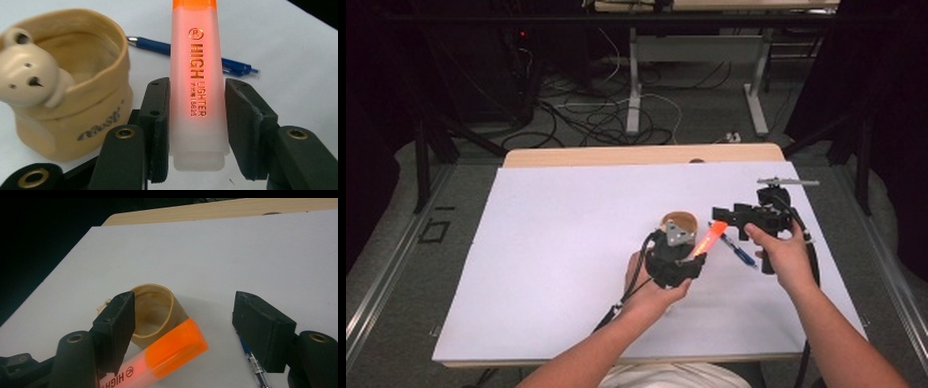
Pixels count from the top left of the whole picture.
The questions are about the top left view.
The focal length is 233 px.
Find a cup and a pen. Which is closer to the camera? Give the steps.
Cup: pixel (72, 101), depth: about 12.3 cm
Pen: pixel (158, 46), depth: about 24.4 cm
Compare the depths: 12.3 < 24.4
Closer: cup
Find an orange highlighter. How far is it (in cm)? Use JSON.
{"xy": [194, 69], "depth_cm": 9.9}
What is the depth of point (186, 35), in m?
0.10
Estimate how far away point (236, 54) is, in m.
0.27
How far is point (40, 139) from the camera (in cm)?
14.5
